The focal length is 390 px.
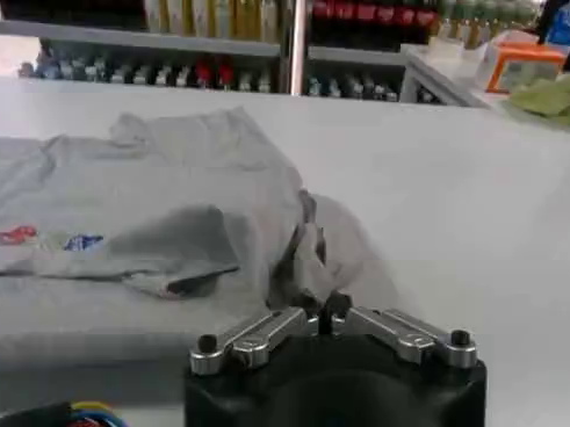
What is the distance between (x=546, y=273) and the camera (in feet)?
1.06

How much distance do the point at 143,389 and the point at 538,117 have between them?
0.78 m

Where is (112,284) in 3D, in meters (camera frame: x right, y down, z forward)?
(-0.114, 0.047, 0.260)

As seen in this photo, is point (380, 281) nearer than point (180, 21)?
Yes

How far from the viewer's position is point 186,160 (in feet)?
1.44

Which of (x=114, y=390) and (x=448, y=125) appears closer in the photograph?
(x=114, y=390)

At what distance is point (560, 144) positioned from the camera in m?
0.58

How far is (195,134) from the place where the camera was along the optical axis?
496 mm

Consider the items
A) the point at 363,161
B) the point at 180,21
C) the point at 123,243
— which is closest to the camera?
the point at 123,243

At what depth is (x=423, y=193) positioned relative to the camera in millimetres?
426

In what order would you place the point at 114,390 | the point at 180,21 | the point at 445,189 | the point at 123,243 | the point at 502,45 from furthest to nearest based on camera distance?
the point at 180,21 → the point at 502,45 → the point at 445,189 → the point at 123,243 → the point at 114,390

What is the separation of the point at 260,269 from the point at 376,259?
0.13m

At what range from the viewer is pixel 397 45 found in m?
1.36

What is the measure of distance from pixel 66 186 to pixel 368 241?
28.9 cm

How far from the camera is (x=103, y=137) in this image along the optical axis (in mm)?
480

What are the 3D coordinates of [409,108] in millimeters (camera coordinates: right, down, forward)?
(219, -184, 664)

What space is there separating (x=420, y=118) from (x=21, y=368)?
0.61 meters

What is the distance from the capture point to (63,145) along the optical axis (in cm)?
44.0

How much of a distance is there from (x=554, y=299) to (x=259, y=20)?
49.38 inches

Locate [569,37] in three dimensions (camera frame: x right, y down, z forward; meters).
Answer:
(0.675, -0.417, 0.864)

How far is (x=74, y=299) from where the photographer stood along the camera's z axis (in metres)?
0.24

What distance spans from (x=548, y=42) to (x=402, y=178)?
769 millimetres

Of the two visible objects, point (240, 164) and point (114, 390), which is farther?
point (240, 164)
